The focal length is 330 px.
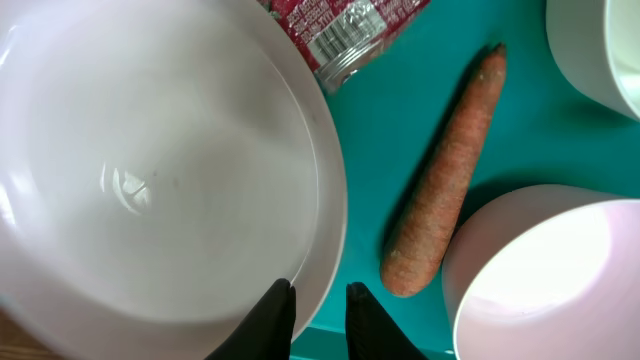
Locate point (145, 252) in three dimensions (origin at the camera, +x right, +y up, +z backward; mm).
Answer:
(-97, -39, -178)

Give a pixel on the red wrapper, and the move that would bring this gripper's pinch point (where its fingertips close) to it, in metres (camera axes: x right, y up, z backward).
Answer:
(345, 31), offset (0.011, 0.096, -0.040)

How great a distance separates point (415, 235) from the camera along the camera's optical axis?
157 millimetres

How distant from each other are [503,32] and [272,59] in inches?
4.17

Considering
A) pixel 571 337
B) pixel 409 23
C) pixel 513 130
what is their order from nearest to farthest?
1. pixel 409 23
2. pixel 513 130
3. pixel 571 337

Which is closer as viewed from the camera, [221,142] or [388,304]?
[221,142]

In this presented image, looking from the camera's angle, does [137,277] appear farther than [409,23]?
Yes

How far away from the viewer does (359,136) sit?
162 millimetres

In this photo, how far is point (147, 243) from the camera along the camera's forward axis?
0.579 feet

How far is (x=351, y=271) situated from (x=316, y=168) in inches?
2.74

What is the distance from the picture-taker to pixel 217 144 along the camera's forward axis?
15.7 centimetres

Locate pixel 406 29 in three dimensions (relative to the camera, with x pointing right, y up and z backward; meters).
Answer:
(0.038, 0.068, -0.144)

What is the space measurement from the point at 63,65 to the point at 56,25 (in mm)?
16

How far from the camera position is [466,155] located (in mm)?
147

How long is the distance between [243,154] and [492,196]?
133 mm

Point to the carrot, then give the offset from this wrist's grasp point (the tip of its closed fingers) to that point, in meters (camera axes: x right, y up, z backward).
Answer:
(445, 201), offset (0.059, 0.024, -0.056)

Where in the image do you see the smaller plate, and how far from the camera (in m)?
(550, 280), 0.195 m

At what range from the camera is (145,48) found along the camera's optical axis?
141 millimetres

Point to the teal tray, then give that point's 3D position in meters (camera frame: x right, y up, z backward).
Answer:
(400, 131), at (0.039, 0.025, -0.162)

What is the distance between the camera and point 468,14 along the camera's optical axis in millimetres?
144

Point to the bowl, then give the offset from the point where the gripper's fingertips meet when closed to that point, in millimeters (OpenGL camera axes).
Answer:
[600,50], offset (96, 78, -14)

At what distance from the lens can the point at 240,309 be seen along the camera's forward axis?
189 millimetres

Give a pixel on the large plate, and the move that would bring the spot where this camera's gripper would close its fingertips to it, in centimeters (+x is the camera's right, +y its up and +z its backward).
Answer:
[151, 180], offset (-8.5, 3.4, -6.9)
